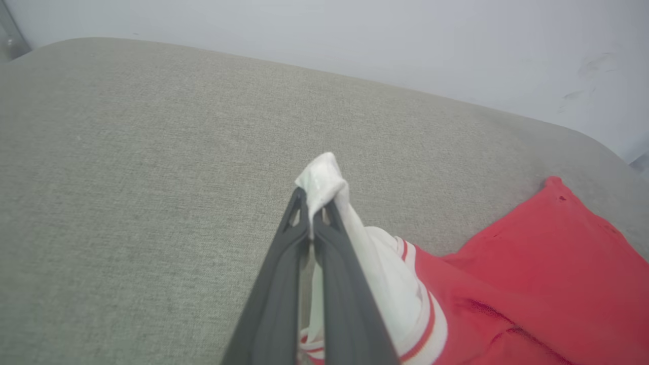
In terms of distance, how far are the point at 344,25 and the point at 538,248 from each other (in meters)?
0.531

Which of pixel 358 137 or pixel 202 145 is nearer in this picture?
pixel 202 145

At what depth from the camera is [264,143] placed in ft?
0.842

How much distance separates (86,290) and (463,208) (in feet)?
1.011

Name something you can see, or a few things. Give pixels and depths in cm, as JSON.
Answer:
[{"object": "white sleeve", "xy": [325, 177], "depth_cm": 9.1}]

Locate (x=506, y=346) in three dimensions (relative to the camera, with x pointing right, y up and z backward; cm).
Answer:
(12.7, -12.1, -16.5)

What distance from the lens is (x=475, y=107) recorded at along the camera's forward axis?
0.444 m

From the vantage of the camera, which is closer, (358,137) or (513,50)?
(358,137)

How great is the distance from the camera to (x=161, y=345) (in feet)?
0.450

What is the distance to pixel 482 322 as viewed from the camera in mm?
172

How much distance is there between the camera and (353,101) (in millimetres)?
359

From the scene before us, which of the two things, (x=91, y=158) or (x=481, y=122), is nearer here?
(x=91, y=158)

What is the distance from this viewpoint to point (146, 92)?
281mm

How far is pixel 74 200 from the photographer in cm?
17.8

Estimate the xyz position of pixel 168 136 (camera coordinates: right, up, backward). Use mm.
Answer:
(-150, 35, -238)

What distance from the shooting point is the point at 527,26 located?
551 millimetres

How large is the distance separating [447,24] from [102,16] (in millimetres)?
770

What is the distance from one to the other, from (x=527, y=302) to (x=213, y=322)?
0.742 feet
